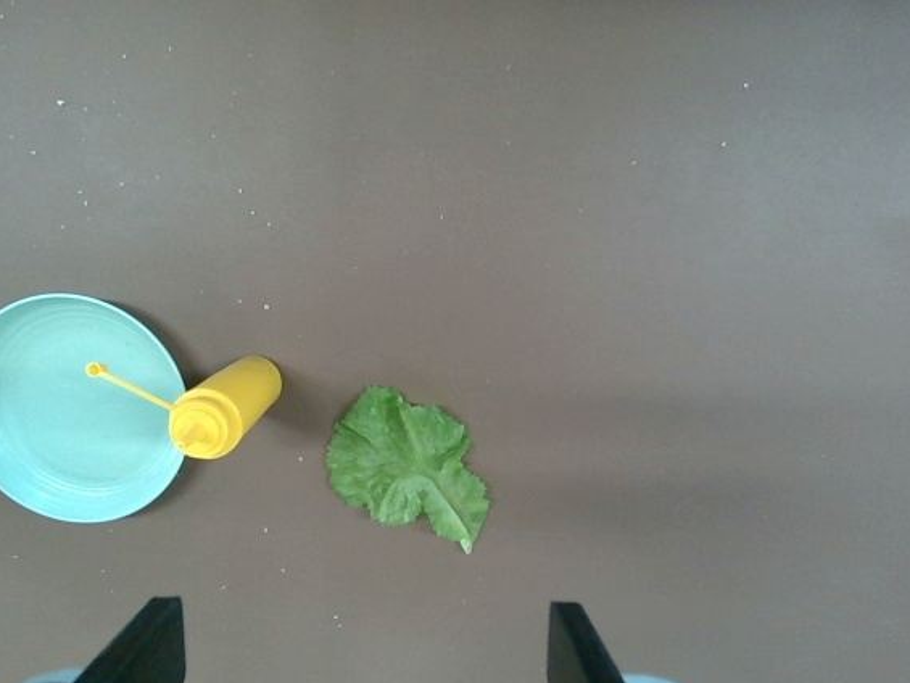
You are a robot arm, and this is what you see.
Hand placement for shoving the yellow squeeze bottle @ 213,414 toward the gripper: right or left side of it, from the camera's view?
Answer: left
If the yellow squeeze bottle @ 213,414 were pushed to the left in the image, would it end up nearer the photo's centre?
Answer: no
